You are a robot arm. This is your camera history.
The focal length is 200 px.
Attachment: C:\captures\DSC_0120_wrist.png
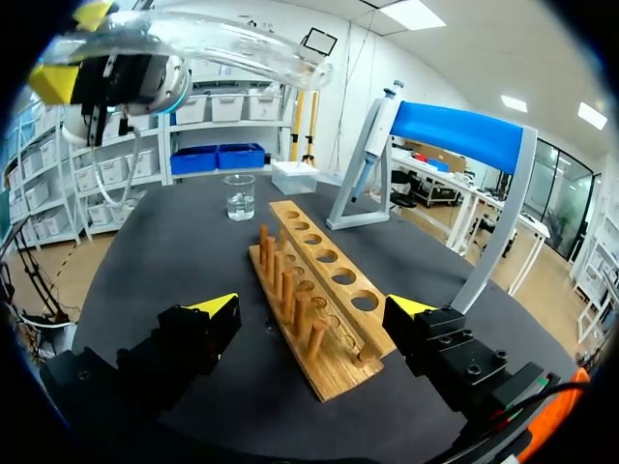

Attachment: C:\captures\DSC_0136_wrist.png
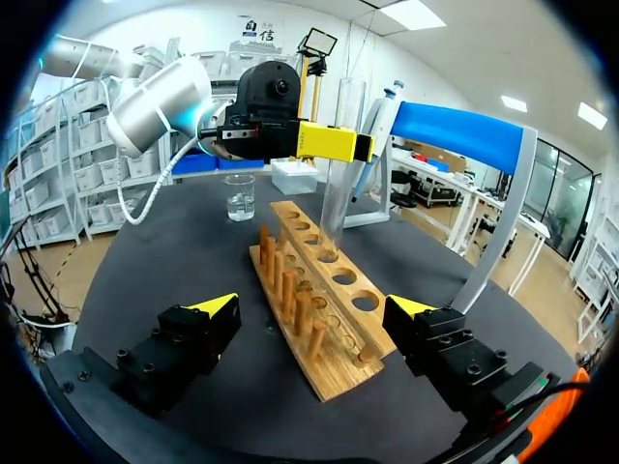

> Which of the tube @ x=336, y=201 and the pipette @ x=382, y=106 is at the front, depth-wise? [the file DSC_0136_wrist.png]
the tube
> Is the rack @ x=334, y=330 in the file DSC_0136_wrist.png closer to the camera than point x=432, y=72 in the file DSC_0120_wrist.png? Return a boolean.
true
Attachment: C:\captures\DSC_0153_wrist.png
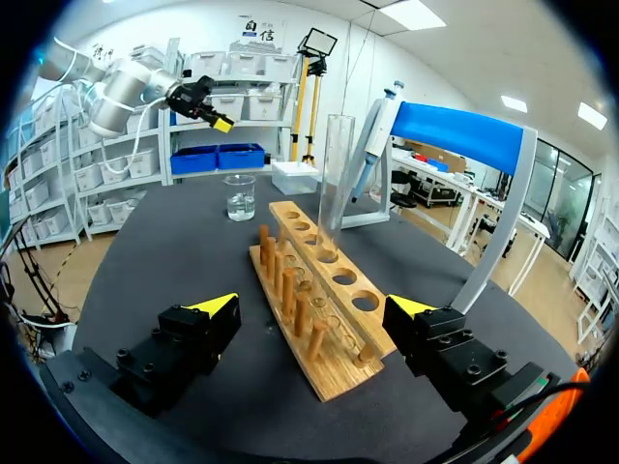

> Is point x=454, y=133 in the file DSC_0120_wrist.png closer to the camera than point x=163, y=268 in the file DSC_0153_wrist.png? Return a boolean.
true
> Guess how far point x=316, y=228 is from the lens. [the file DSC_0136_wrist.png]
0.24 m
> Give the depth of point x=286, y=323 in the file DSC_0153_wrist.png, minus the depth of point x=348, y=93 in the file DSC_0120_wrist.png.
-2.08 m
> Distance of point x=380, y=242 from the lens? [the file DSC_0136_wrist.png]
0.39 m
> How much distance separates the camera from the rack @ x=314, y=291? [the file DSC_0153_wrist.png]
0.24 m
